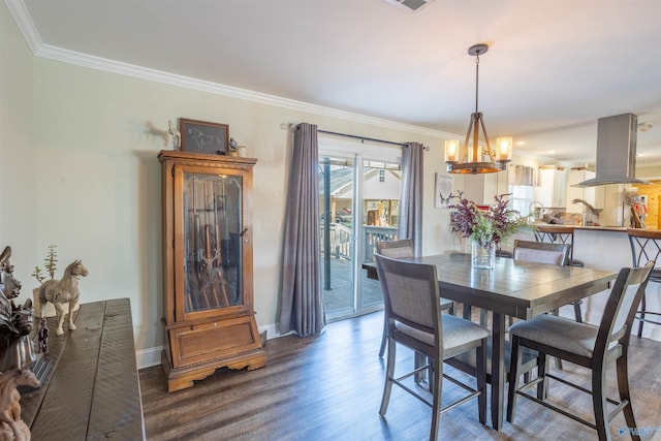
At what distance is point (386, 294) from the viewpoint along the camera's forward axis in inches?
85.5

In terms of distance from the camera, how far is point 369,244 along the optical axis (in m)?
4.40

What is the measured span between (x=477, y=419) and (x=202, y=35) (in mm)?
3027

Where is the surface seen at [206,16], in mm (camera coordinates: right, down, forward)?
(-719, -1181, 1863)

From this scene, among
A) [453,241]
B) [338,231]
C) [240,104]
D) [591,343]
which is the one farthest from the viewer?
[453,241]

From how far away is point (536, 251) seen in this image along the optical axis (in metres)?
3.05

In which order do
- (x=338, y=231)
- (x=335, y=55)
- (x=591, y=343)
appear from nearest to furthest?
(x=591, y=343) → (x=335, y=55) → (x=338, y=231)

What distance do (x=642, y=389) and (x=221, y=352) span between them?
3.21m

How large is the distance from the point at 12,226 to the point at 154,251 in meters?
0.99

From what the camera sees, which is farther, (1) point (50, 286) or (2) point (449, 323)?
(2) point (449, 323)

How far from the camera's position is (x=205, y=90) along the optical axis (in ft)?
9.41

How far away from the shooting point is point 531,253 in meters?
3.08

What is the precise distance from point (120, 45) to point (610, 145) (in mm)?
5017

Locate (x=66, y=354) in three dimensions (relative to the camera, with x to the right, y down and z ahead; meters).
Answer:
(-1.04, 0.53, 1.27)

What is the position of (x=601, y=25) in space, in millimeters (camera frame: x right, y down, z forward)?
(1606, -1157, 1912)

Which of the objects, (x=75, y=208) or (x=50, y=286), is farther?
(x=75, y=208)

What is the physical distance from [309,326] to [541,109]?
136 inches

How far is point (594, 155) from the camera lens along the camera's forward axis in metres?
6.30

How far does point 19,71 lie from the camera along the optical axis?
1.92 m

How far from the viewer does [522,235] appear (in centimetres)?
442

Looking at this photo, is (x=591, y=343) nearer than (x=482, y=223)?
Yes

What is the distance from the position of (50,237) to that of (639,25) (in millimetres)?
4078

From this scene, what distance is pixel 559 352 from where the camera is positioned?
188cm
